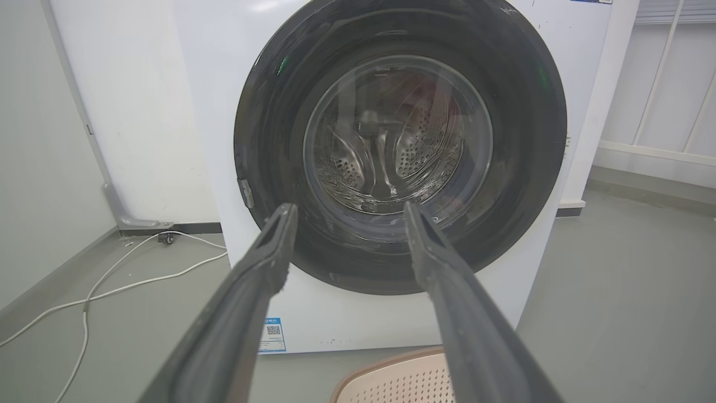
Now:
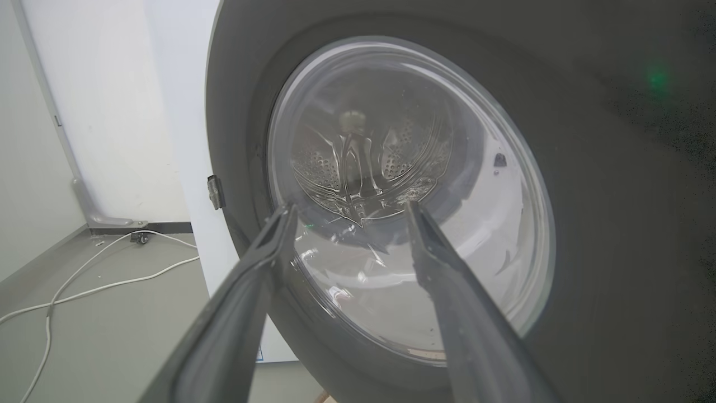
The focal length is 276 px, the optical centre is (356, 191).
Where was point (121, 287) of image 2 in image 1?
[151, 285]
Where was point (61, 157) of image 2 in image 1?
[93, 163]
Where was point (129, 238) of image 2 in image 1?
[156, 239]
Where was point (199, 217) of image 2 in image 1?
[229, 217]
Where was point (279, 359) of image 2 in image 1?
[301, 350]
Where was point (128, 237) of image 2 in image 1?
[156, 238]
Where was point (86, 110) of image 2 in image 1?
[116, 118]
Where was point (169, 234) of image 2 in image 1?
[193, 235]
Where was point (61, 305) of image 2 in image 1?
[96, 301]
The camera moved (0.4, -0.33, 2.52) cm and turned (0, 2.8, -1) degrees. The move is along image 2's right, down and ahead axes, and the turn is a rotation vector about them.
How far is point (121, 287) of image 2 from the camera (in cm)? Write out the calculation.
Match in image 1: (151, 285)
Lens distortion: too large to triangulate
Depth ~ 81.5 cm
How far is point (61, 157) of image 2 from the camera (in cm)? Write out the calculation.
Match in image 1: (93, 163)
Lens distortion: too large to triangulate
Depth ~ 87.6 cm
